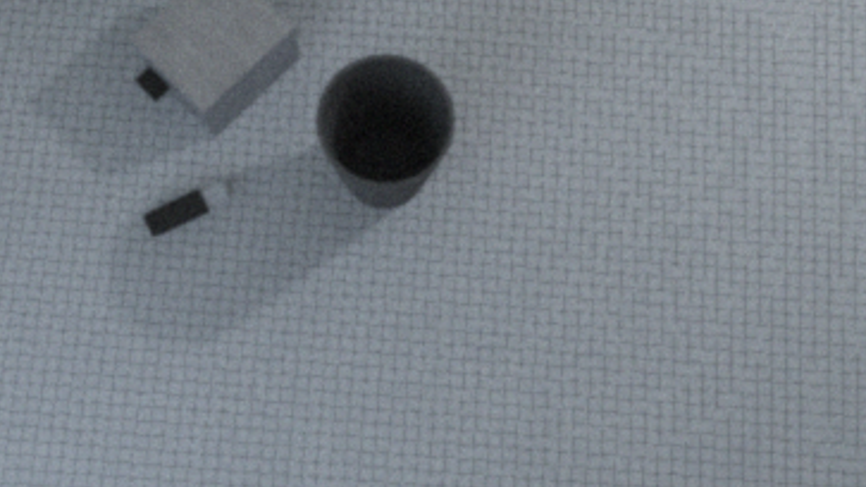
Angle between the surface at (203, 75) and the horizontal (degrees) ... 0
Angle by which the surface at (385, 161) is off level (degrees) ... 0
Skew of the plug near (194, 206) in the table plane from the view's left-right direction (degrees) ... 26
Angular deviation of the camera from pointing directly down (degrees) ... 11
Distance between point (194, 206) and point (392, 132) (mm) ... 136
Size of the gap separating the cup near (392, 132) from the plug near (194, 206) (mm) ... 73
